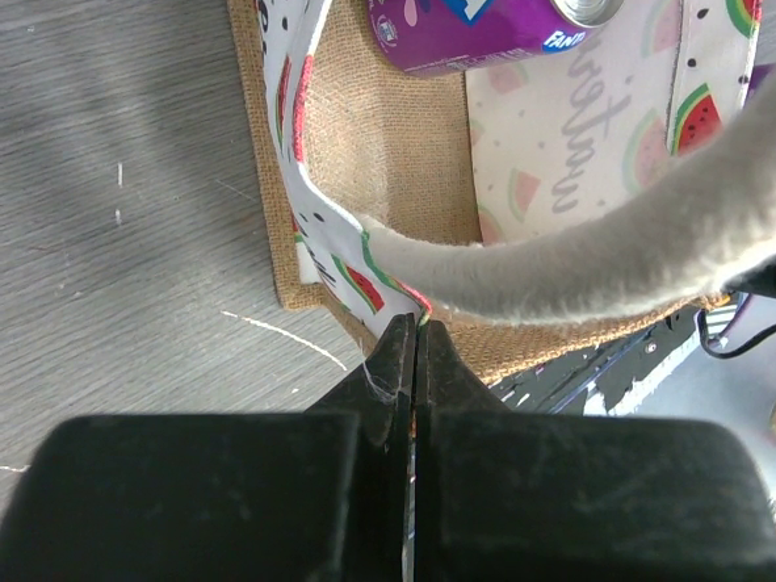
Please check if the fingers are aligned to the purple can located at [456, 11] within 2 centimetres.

No

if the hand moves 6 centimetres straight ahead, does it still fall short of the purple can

Yes

